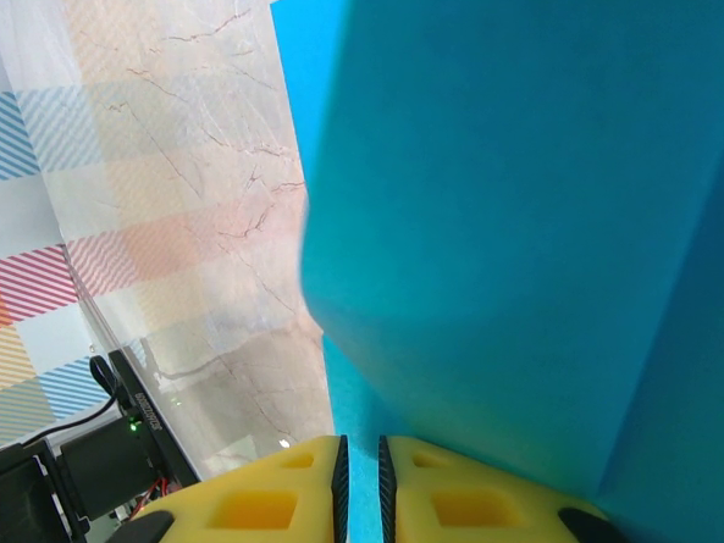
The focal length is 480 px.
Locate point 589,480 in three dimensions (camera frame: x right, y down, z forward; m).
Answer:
(0.030, 0.027, 0.062)

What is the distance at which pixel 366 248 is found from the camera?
82 millimetres

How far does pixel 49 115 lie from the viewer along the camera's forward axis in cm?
31.8

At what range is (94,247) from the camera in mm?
343

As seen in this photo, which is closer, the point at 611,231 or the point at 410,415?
the point at 611,231

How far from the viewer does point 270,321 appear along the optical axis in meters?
0.130

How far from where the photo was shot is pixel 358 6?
6.6 centimetres

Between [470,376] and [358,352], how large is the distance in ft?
0.092

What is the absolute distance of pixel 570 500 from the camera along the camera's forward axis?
0.212ft

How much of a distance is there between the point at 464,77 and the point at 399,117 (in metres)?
0.012

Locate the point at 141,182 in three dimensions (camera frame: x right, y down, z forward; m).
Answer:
(-0.087, -0.035, 0.188)

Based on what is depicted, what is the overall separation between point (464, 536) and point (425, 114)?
2.09 inches

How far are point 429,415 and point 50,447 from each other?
0.357 meters

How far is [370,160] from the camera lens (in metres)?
0.074

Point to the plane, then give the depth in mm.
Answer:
[523,203], 56 mm

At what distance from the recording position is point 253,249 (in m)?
0.123

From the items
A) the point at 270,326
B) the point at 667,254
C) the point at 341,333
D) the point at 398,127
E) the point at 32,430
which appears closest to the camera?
the point at 667,254
